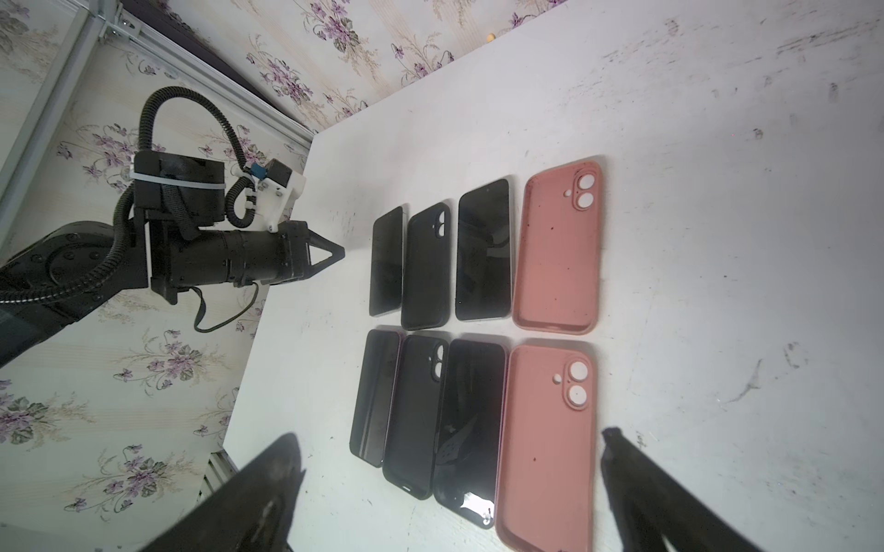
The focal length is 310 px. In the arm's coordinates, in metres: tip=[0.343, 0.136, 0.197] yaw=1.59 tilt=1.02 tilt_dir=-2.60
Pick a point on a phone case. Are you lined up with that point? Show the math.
Phone case: pixel (557, 273)
Going straight down, the gripper lands at: (605, 423)
Error right in the picture ≈ -0.021 m
Error up in the picture ≈ 0.119 m
Picture right, in the arm's axes = (cos(yaw), sin(yaw)) = (cos(1.59), sin(1.59)) = (-0.019, 1.000)
Picture up, in the arm's axes = (-sin(yaw), cos(yaw)) = (-1.000, -0.019)
Move = error right × picture right + error up × picture up = -0.021 × (-0.019, 1.000) + 0.119 × (-1.000, -0.019) = (-0.119, -0.023) m
Goal = tip + move = (0.343, 0.136) + (-0.119, -0.023) = (0.224, 0.113) m
Distance to move = √((-0.119)² + (-0.023)²) = 0.121 m
Lined up (within 0.02 m)? 0.121 ≥ 0.02, so no
